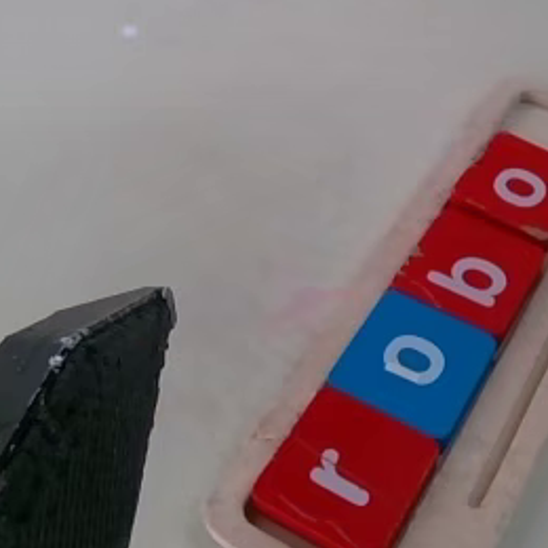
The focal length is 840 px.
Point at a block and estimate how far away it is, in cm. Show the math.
Position in the image: (344, 483)
Opposite edges: (284, 441), (410, 514)
Size in pixels = √((410 - 284)² + (514 - 441)²) = 146 px
True size ≈ 3.1 cm
Distance = focal length × true size / size in pixels = 840 × 3.1 / 146 = 17.8 cm
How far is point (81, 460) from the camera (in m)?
0.075
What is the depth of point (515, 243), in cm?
22.0
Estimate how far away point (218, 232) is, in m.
0.226
